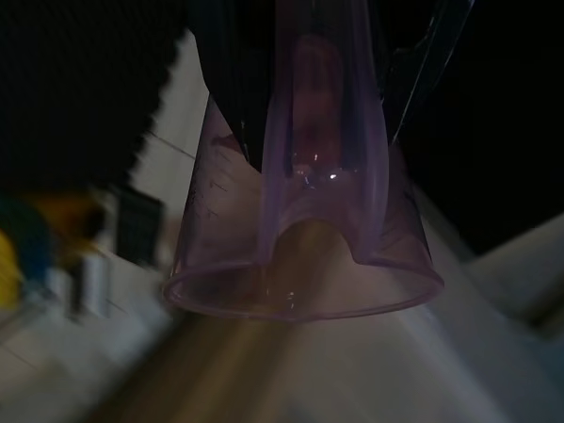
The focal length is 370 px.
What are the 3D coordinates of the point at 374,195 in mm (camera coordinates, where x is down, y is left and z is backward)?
(-3, -19, -79)

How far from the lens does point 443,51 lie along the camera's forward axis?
68 mm

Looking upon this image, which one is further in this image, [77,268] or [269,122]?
[77,268]

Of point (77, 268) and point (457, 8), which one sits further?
point (77, 268)

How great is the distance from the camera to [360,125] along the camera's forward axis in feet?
0.247

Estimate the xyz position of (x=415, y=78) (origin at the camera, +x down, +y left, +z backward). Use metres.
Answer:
(-0.025, -0.025, -0.070)

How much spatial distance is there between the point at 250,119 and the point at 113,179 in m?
0.885

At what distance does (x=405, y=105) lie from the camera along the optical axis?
0.074 m

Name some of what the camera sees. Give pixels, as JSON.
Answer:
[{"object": "translucent purple measuring cup", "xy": [302, 242]}]

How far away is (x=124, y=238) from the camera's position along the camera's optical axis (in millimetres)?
871

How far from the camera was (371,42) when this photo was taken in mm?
72

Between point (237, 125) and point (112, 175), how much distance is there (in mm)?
882

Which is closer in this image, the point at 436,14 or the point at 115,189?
the point at 436,14

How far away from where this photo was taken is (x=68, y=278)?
0.875 m

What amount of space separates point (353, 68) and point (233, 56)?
0.023 metres

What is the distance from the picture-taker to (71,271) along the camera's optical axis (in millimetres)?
870

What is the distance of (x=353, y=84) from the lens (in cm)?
7.4

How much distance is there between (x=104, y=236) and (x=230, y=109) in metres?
0.912
